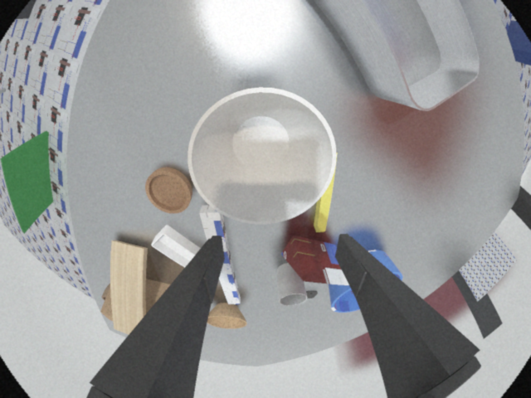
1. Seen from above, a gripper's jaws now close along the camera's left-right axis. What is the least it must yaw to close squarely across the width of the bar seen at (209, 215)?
4°
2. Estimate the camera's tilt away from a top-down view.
34°
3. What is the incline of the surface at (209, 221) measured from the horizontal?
0°
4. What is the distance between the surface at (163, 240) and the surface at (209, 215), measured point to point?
3.7 inches
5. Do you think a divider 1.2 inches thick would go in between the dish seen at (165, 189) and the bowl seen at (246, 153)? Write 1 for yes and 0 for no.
1
